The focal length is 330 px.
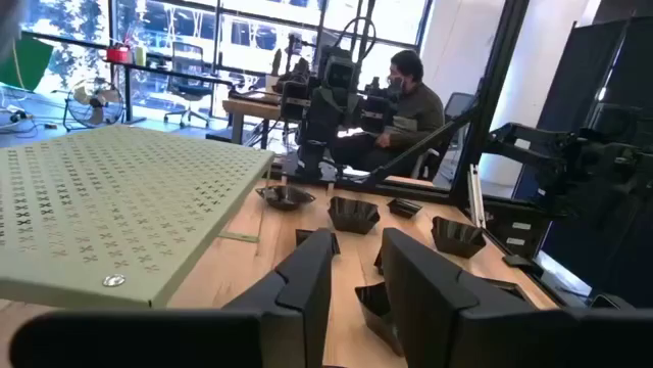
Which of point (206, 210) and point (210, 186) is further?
point (210, 186)

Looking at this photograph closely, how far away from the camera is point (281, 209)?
60.6 cm

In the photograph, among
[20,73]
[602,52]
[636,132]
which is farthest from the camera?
[20,73]

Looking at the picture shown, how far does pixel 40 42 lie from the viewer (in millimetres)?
3582

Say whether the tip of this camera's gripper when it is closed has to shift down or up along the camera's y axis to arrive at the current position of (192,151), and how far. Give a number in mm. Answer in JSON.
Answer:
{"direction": "up", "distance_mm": 60}

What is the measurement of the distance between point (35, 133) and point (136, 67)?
1.232 metres

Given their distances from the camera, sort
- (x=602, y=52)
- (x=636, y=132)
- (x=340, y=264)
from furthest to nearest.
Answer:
(x=602, y=52) > (x=636, y=132) > (x=340, y=264)

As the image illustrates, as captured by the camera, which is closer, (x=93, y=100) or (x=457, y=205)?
(x=457, y=205)

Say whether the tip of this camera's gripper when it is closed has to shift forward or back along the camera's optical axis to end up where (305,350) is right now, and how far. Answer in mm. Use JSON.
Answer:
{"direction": "back", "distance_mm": 49}

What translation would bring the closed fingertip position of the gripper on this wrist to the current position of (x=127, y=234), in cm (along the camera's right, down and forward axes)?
(-13.1, 0.9, 8.7)

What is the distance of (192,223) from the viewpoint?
224 mm

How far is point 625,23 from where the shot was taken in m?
2.203

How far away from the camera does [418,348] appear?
7.6cm

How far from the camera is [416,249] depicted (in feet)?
0.286

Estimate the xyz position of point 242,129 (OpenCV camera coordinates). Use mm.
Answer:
(-555, -373, 2123)

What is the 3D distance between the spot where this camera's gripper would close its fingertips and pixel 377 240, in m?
0.456

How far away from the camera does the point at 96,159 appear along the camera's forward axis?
0.305 metres

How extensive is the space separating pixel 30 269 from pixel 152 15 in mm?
4696

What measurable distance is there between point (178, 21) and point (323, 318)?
4679mm

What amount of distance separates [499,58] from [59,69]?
482.6cm

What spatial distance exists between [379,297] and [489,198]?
1.925ft

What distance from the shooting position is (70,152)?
0.310 metres

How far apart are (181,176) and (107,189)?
6.4cm

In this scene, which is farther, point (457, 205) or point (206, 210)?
point (457, 205)

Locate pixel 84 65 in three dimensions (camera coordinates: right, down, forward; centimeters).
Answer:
(-287.0, -142.3, 383.5)

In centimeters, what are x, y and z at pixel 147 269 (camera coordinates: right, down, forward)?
(-9.4, 4.2, 16.9)

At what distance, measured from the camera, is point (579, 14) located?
307.8cm
